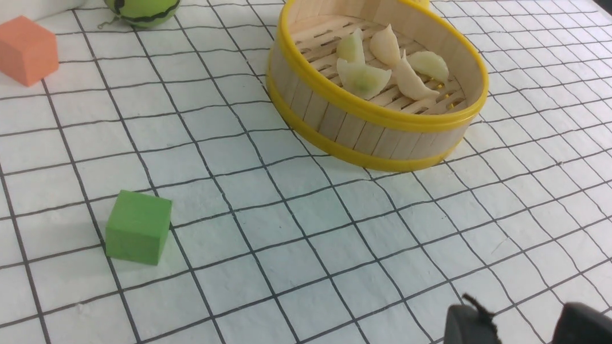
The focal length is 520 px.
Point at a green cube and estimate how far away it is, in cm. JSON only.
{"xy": [138, 225], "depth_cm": 34.3}
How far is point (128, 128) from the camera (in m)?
0.44
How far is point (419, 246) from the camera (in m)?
0.47
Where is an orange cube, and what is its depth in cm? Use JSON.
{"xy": [23, 44], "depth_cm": 40.7}
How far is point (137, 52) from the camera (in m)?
0.51
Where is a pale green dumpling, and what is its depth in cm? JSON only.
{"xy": [349, 50], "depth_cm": 53.3}
